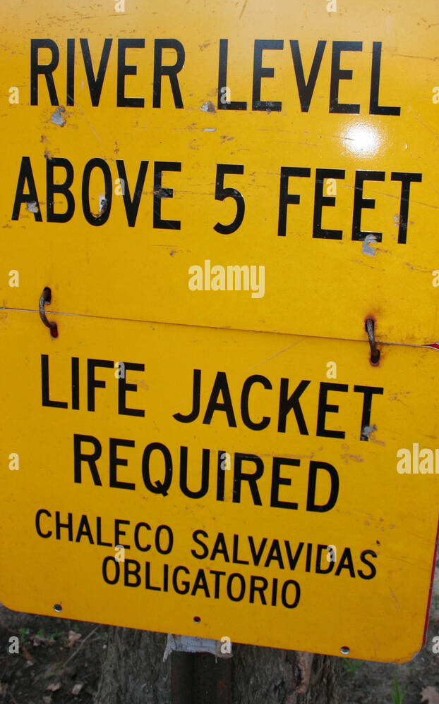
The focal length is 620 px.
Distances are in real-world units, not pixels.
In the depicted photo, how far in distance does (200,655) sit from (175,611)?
0.79 ft

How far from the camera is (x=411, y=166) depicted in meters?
1.08

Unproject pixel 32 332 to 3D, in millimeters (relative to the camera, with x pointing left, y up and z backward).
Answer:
(382, 42, -1269)

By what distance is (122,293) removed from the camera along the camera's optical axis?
47.7 inches

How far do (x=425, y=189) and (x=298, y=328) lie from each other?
13.3 inches

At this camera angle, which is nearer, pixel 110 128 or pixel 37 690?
pixel 110 128

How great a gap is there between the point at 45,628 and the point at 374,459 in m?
2.28

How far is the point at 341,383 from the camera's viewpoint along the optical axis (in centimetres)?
116

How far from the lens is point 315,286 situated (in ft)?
3.74

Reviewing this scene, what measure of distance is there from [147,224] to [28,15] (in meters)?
0.48

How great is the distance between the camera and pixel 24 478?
1356 mm

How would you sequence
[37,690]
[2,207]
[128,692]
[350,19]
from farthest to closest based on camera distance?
1. [37,690]
2. [128,692]
3. [2,207]
4. [350,19]

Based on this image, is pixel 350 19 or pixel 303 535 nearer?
pixel 350 19

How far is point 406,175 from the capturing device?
3.56ft

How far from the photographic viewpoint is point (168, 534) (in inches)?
51.5

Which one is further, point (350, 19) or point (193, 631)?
point (193, 631)

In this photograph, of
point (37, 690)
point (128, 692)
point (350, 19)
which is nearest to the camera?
point (350, 19)

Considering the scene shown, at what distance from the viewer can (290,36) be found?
1082mm

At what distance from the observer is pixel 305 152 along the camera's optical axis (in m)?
1.11

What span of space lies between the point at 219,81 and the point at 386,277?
47 centimetres

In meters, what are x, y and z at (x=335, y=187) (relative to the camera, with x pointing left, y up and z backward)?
(-0.21, 0.30, -1.11)

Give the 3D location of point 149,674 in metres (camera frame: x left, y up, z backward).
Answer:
(0.20, -0.94, -1.86)

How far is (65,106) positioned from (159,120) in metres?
0.19
